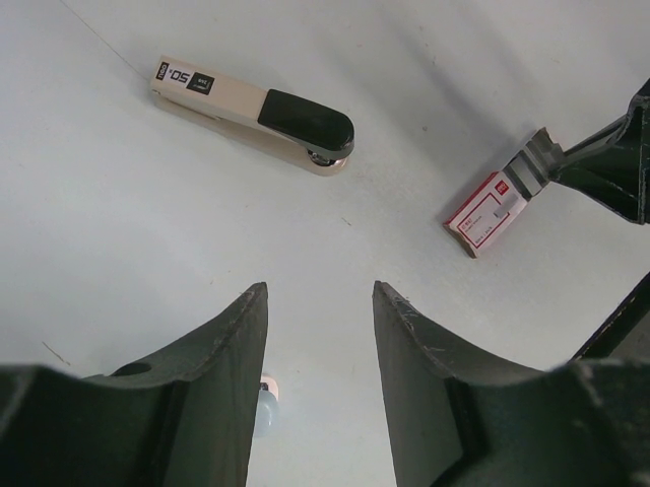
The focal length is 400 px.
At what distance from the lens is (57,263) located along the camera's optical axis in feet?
0.91

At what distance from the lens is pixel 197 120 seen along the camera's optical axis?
0.29m

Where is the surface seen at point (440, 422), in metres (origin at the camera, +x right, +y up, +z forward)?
(0.019, -0.029, 0.066)

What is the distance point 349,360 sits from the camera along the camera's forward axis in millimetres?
314

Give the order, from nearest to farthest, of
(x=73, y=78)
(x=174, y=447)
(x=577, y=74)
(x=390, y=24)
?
(x=174, y=447) < (x=73, y=78) < (x=390, y=24) < (x=577, y=74)

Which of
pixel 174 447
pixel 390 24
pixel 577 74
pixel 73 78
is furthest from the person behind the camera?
pixel 577 74

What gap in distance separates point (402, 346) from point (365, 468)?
26.7 cm

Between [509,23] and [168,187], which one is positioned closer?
[168,187]

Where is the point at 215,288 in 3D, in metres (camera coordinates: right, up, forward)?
(-0.084, -0.031, 0.296)

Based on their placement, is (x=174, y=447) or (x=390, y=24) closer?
(x=174, y=447)

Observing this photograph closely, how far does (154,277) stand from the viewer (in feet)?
0.95

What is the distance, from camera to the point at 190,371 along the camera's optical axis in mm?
73

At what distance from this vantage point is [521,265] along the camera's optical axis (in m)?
0.34

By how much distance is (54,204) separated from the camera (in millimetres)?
279

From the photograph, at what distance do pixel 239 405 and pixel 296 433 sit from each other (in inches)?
9.11

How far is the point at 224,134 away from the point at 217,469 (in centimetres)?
26.0

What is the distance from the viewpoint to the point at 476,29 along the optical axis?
335 mm

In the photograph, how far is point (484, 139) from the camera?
1.108 feet

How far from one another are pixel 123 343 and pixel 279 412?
12.6 cm

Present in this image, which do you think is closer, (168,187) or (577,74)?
(168,187)

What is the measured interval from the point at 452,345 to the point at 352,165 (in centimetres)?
24.6

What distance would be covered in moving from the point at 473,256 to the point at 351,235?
105 mm

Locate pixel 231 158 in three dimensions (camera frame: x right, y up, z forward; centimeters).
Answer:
(-7.4, 6.7, 30.1)
